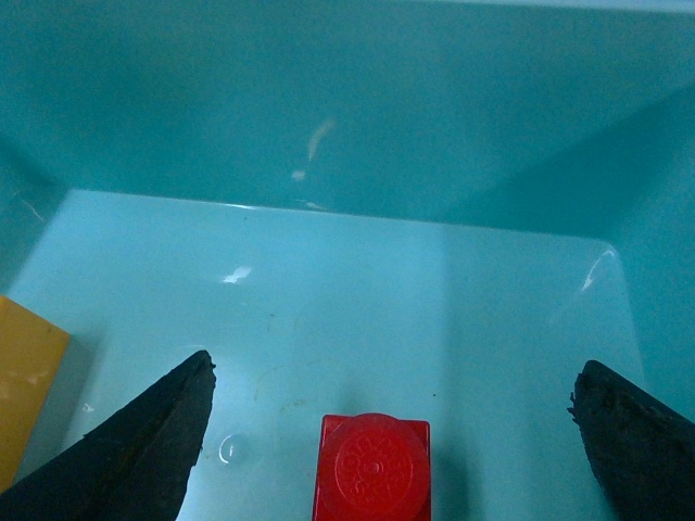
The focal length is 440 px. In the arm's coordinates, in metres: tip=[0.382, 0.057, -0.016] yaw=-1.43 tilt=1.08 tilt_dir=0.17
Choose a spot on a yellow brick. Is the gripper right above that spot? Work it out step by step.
Yellow brick: pixel (23, 381)
Going straight down, the gripper lands at: (387, 430)
Gap right in the image ≈ -0.128 m
Gap up in the image ≈ 0.011 m
Image right, in the arm's axes = (cos(yaw), sin(yaw)) = (cos(-1.43), sin(-1.43)) = (0.140, -0.990)
Image up, in the arm's axes = (-sin(yaw), cos(yaw)) = (0.990, 0.140)
Move = gap right × image right + gap up × image up = -0.128 × (0.140, -0.990) + 0.011 × (0.990, 0.140) = (-0.007, 0.128) m
Target = tip + move = (0.382, 0.057) + (-0.007, 0.128) = (0.375, 0.185) m
Length of the move = √((-0.007)² + 0.128²) = 0.128 m
Lined up (within 0.02 m)? 0.128 ≥ 0.02, so no
